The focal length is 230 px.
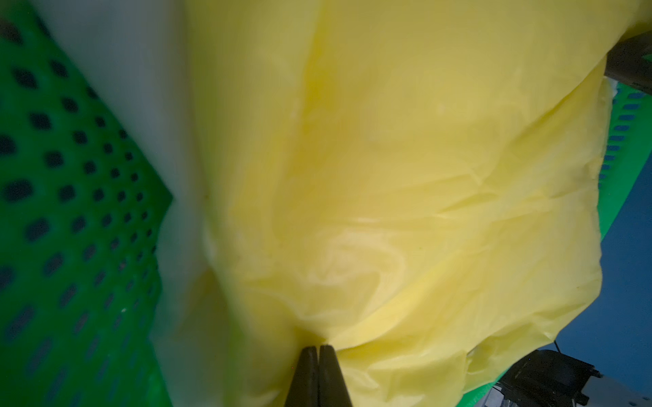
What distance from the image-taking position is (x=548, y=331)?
17.4 centimetres

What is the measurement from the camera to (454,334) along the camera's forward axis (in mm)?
122

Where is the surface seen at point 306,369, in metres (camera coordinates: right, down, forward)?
(-0.005, 0.049, 0.076)

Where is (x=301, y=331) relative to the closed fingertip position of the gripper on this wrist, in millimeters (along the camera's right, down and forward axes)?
(-9, -2, 2)

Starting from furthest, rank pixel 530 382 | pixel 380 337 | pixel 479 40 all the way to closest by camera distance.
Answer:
pixel 530 382
pixel 380 337
pixel 479 40

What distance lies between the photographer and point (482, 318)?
0.423 feet

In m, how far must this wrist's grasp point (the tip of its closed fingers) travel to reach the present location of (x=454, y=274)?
0.069

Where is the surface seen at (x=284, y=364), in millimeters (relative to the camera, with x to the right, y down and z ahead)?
(-15, 58, 92)

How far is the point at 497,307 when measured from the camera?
0.134 m

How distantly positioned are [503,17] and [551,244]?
13.0cm

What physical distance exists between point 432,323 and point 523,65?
0.110 meters

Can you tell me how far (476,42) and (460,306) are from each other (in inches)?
4.28

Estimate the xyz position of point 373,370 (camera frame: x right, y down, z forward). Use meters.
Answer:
(0.026, 0.078, 0.118)

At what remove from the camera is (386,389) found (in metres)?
0.122

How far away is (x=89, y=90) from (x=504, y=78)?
0.128m

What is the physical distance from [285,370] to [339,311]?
31 mm

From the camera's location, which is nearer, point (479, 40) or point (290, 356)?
point (479, 40)

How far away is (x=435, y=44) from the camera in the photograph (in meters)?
0.065

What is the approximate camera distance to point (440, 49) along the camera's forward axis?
66 millimetres

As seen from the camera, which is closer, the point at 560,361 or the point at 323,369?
the point at 323,369

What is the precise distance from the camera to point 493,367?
155 mm

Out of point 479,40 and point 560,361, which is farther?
point 560,361

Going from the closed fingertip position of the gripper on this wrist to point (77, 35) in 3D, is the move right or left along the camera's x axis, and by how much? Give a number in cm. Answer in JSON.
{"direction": "left", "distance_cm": 5.9}

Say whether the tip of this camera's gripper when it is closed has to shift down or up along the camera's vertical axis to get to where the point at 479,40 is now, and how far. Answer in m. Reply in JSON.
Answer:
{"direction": "up", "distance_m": 0.100}

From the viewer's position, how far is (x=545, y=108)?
0.096m

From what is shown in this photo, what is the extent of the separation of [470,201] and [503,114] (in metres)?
0.032

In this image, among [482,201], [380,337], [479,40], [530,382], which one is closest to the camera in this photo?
[479,40]
